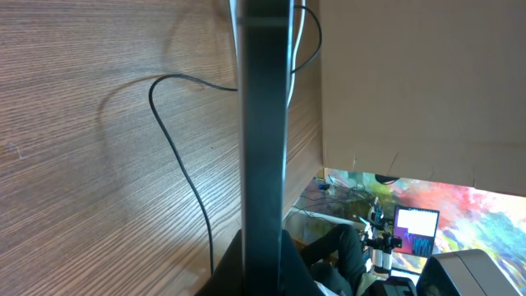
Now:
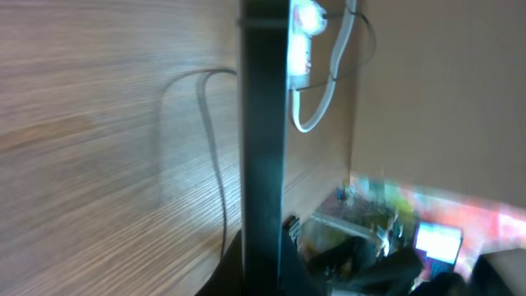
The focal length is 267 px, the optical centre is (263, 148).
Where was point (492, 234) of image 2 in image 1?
[465, 204]
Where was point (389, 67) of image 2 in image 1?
[348, 55]
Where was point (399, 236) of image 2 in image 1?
[381, 217]
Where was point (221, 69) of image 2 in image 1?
[166, 77]
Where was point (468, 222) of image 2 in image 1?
[443, 196]
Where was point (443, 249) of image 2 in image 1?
[422, 224]
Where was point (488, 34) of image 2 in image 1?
[436, 15]
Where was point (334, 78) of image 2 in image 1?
[293, 70]
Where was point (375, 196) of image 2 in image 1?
[354, 181]
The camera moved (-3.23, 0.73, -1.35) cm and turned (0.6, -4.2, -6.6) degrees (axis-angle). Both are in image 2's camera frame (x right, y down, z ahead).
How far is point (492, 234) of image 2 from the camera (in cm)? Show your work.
In image 1: (465, 204)
Lens distortion: small
With the camera's turn undone = (465, 204) rotated by (-0.6, 4.2, 6.6) degrees = (490, 236)
Parallax in x = 490 - 492 = -2 px, too small to triangulate
Depth ≈ 204.6 cm
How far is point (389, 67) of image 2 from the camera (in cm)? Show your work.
In image 1: (348, 55)
Lens distortion: small
With the camera's turn undone = (348, 55) rotated by (-0.6, 4.2, 6.6) degrees = (380, 67)
Parallax in x = 380 - 389 = -9 px, too small to triangulate
Depth ≈ 76.7 cm
